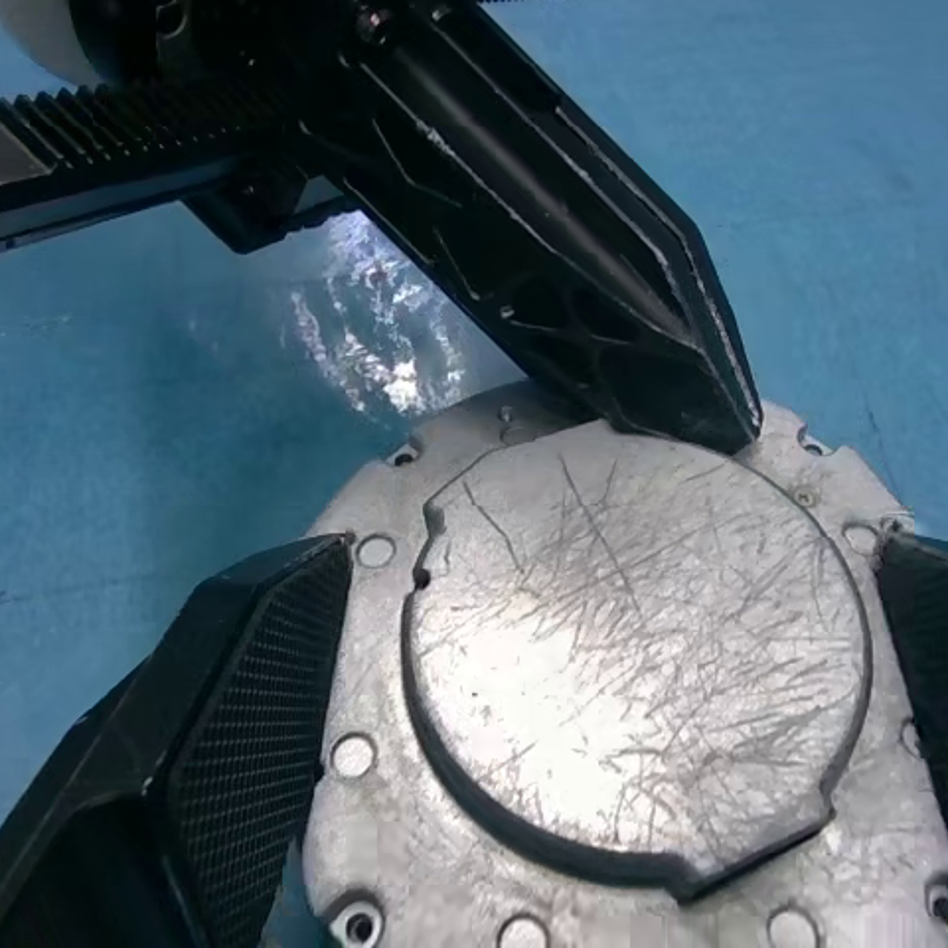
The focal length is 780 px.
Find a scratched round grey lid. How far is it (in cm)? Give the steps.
Pixel: (638, 640)
Edges: (411, 607), (861, 714)
Span in the image = sqrt((861 - 411)**2 + (714 - 607)**2) = 463 px
Actual span ~ 5.2 cm
Depth = focal length * actual span / span in the image = 780 * 5.2 / 463 = 8.8 cm
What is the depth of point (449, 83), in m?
0.097
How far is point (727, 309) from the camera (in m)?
0.102
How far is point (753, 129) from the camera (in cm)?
21.6
